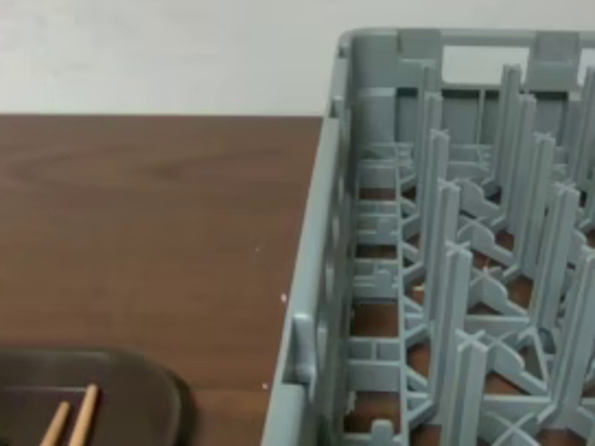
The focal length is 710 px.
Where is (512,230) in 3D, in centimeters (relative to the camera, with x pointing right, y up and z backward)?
(13.6, -0.5, -43.7)

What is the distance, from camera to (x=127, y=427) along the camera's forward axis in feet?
1.017

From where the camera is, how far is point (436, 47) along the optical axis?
471 millimetres

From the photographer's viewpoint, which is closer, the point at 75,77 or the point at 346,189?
the point at 346,189

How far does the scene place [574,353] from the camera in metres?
0.283

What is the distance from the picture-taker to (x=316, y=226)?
26.6 centimetres

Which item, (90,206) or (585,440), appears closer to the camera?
(585,440)

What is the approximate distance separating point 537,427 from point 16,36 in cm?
50.5

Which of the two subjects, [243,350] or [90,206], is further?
[90,206]

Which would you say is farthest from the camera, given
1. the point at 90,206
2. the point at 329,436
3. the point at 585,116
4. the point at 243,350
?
the point at 90,206

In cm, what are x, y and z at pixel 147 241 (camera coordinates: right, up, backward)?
(-9.2, -1.2, -44.9)

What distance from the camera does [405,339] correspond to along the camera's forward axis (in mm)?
335

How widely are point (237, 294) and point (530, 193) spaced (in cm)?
17.1

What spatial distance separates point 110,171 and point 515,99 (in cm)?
29.2

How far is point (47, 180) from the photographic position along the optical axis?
52.3 centimetres

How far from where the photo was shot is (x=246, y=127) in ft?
1.933

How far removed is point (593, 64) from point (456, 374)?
1.001 ft

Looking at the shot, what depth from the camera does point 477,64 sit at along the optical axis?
501 mm

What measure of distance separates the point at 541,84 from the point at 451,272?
24.2 cm

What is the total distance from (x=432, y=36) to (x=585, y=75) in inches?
4.15

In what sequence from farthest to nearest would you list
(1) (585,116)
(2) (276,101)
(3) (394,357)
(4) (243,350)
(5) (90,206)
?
(2) (276,101) > (5) (90,206) > (1) (585,116) > (4) (243,350) > (3) (394,357)

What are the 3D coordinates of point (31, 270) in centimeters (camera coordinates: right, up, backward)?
(-15.4, -2.8, -42.5)

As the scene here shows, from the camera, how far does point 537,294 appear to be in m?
0.344
